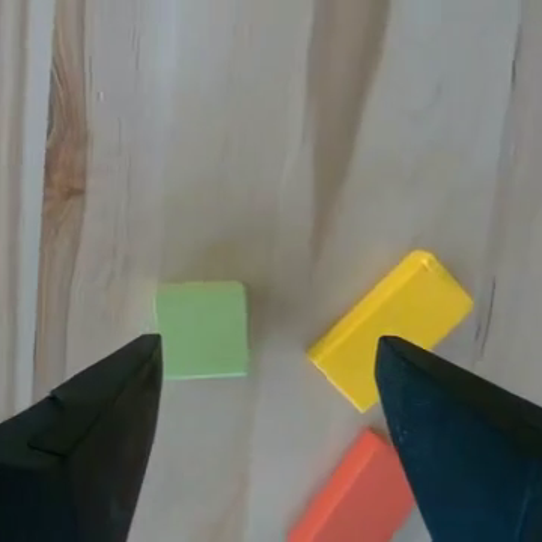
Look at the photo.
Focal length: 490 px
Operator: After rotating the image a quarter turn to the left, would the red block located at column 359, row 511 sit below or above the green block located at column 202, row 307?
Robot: above
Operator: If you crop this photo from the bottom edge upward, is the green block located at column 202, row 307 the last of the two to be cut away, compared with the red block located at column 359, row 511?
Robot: yes
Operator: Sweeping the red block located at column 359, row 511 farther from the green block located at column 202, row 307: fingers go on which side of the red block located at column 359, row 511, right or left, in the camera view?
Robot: left
